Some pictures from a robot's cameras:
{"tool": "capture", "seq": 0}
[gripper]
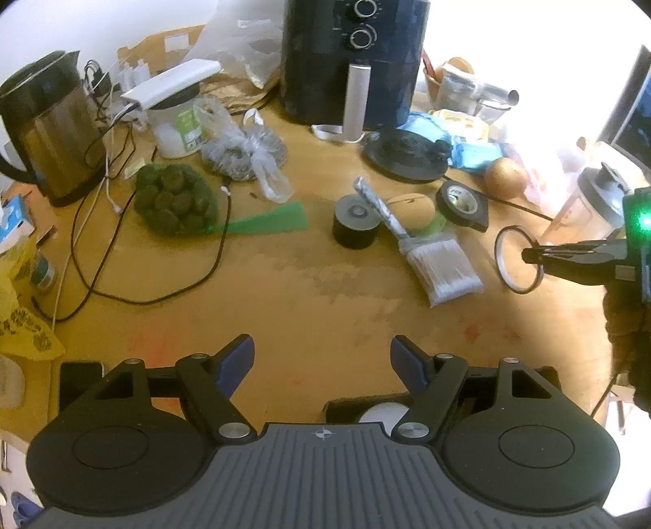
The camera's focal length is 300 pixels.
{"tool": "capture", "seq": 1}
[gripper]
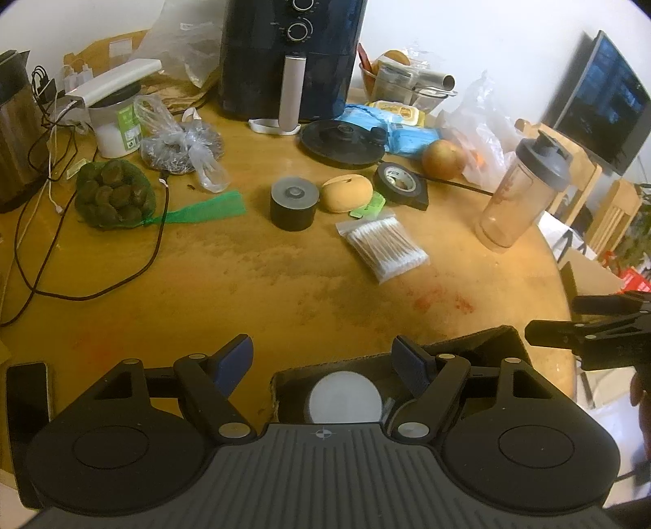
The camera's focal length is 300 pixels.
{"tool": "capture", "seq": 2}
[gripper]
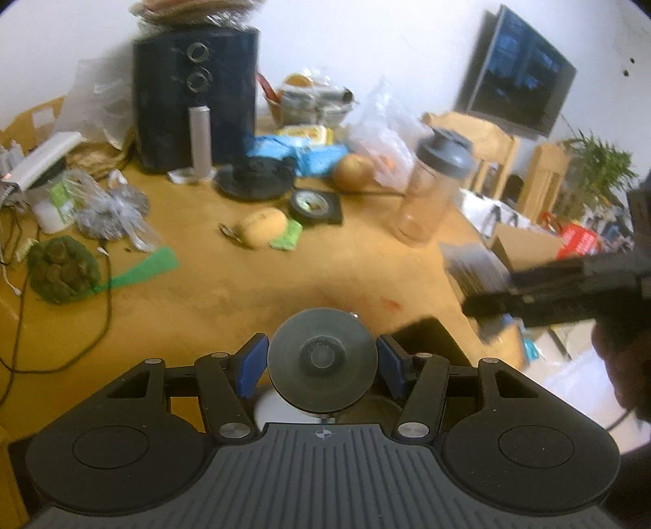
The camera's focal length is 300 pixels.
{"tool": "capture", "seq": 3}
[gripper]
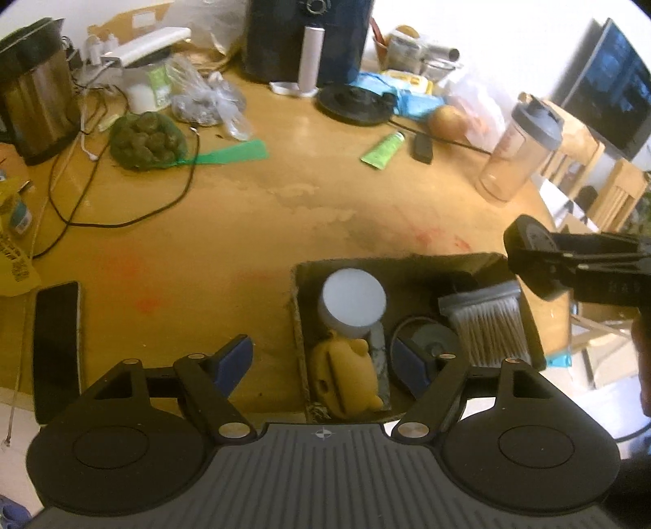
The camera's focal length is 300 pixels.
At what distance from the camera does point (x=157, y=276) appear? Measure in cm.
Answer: Around 28.2 centimetres.
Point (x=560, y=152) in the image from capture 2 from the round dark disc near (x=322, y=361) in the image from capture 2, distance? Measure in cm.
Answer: Around 118.5 centimetres.
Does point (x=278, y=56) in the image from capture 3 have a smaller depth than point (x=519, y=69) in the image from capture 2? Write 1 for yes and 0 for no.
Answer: 1
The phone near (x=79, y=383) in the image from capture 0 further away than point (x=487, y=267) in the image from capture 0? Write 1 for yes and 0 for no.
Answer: 0
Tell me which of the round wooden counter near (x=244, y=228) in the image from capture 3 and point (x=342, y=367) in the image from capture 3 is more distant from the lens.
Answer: The round wooden counter near (x=244, y=228) in the image from capture 3.
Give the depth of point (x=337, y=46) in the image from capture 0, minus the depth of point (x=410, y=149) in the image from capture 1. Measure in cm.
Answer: -11.6 centimetres.
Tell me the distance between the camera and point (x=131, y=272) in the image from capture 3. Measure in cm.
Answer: Around 27.9 centimetres.
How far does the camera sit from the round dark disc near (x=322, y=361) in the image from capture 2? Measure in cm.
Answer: Around 12.1 centimetres.
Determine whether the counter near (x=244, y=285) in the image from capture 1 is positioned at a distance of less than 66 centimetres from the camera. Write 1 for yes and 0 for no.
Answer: 1
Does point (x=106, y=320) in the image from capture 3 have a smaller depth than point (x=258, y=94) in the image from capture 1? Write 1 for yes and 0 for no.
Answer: 1
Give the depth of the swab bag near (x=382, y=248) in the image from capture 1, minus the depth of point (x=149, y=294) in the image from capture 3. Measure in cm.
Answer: 5.4 centimetres.
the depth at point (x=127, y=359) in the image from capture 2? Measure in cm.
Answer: Around 26.0 centimetres.
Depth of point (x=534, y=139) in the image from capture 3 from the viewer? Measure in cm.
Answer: Around 28.6 centimetres.
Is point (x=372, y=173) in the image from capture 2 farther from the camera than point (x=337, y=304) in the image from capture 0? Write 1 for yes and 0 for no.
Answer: 1
